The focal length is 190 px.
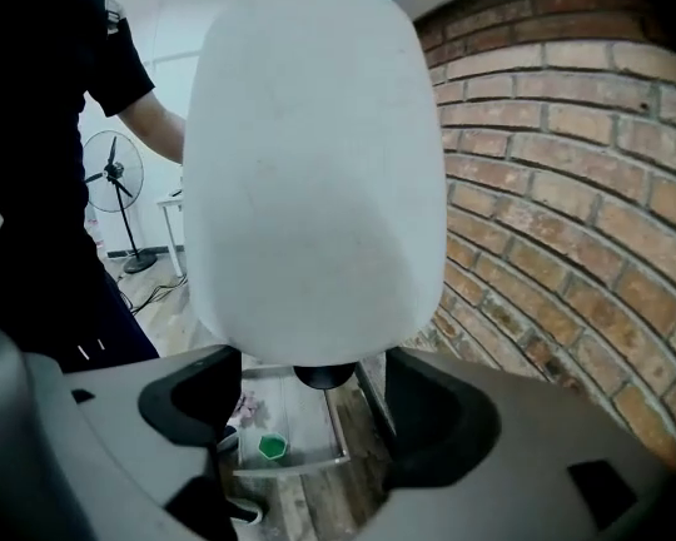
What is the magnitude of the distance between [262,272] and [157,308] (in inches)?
69.39

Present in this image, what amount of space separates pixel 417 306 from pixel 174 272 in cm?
218.8

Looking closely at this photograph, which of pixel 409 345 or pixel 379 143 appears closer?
pixel 379 143

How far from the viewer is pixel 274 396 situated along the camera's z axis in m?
0.551

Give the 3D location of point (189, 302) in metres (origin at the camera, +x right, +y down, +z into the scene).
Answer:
(-1.159, 0.276, 1.243)

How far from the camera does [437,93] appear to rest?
0.344 meters

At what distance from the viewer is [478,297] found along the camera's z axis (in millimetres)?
369

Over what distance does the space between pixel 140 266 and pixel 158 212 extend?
0.626 m

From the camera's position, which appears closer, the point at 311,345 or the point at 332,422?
the point at 311,345

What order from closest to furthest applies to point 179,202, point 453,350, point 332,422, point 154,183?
point 453,350 → point 332,422 → point 179,202 → point 154,183

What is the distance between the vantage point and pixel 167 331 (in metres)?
0.983

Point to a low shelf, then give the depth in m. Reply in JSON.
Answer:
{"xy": [307, 413], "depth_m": 0.523}

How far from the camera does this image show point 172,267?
1563 millimetres

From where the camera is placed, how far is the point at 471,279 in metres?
0.384

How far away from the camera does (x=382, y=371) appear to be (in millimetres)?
769

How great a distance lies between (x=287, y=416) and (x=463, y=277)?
0.622m

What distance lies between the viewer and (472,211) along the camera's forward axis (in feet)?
1.175

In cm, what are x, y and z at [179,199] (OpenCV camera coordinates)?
(-120.9, -53.2, 111.0)
